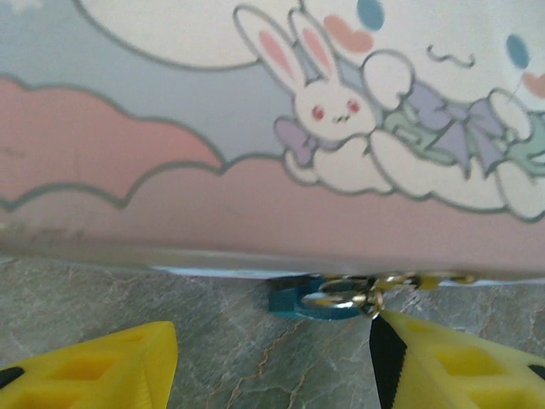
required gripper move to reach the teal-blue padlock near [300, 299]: right by 0.8 cm, up by 0.4 cm, forward by 0.7 cm
